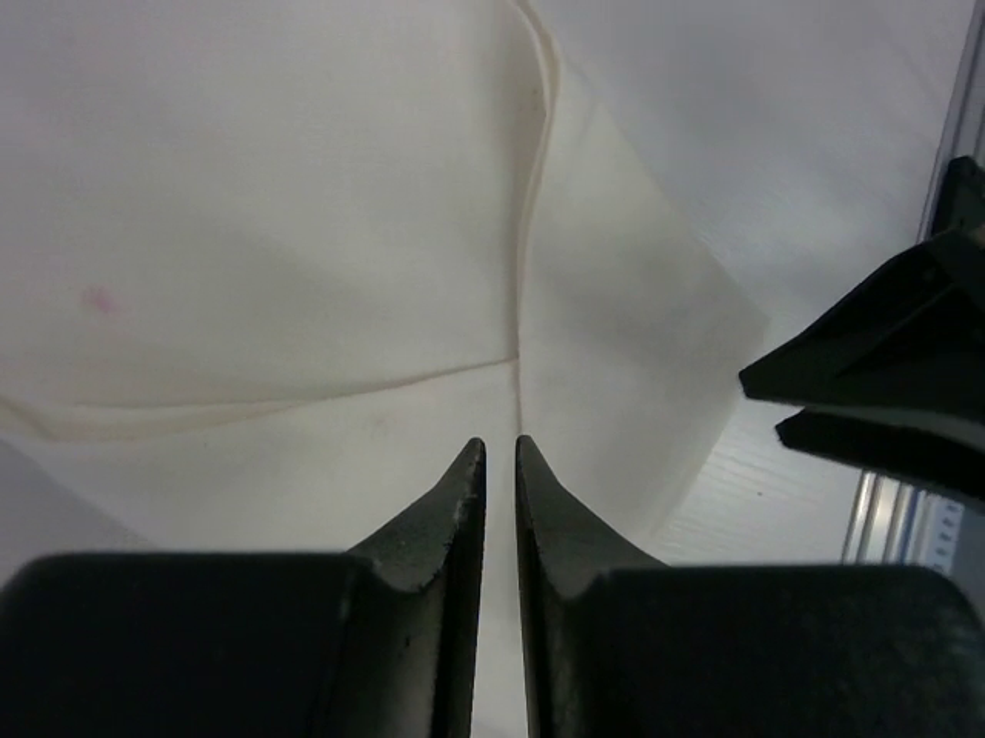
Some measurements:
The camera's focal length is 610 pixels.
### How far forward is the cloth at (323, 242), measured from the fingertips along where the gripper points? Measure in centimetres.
8.9 centimetres

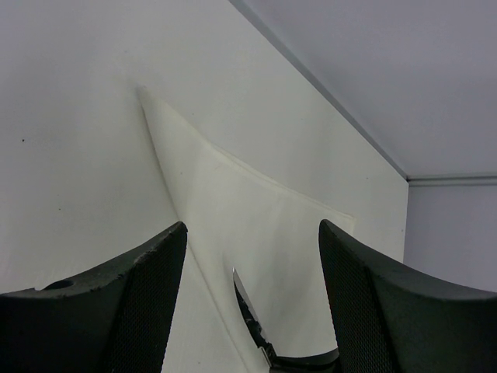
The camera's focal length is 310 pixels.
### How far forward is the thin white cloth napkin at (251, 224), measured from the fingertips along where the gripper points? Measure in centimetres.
13.0 centimetres

